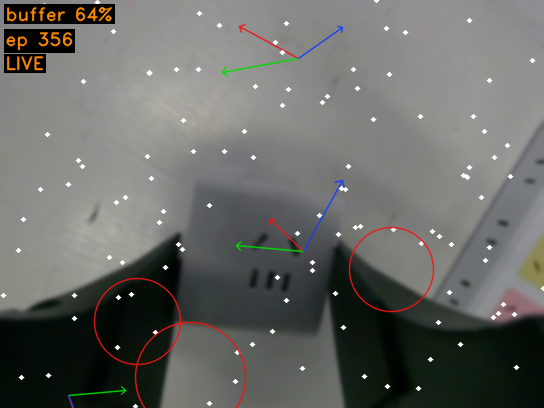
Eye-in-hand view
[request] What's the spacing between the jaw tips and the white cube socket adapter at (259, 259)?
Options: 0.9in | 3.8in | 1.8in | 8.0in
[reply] 0.9in
